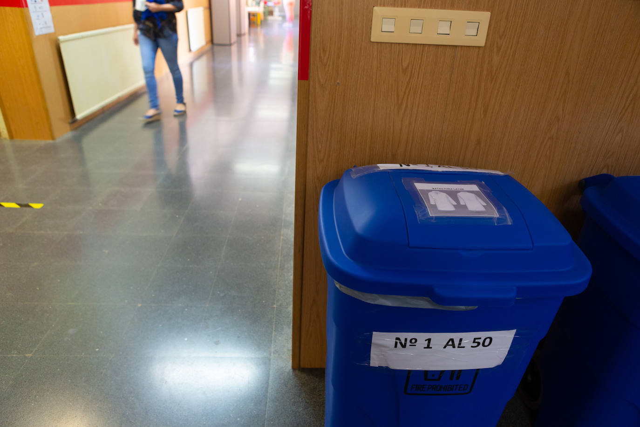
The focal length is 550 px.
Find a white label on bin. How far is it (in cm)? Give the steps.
Location: (441, 349)
Opposite edges: (371, 352), (510, 346)
Span in the image = sqrt((510 - 371)^2 + (352 - 346)^2) = 139 px
True span ≈ 29.9 cm
Depth = focal length * true span / span in the image = 550 * 29.9 / 139 = 118.3 cm
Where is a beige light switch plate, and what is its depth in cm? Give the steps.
Location: (429, 25)
Opposite edges: (371, 24), (487, 28)
Span in the image = sqrt((487 - 371)^2 + (28 - 24)^2) = 116 px
True span ≈ 28.2 cm
Depth = focal length * true span / span in the image = 550 * 28.2 / 116 = 133.7 cm
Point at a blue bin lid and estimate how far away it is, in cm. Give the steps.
Location: (445, 244)
Opposite edges: (318, 219), (588, 262)
Span in the image = sqrt((588 - 318)^2 + (262 - 219)^2) = 273 px
True span ≈ 54.8 cm
Depth = focal length * true span / span in the image = 550 * 54.8 / 273 = 110.4 cm
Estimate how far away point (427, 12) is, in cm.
131.0
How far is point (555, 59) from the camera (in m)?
1.376
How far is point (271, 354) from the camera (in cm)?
193.5
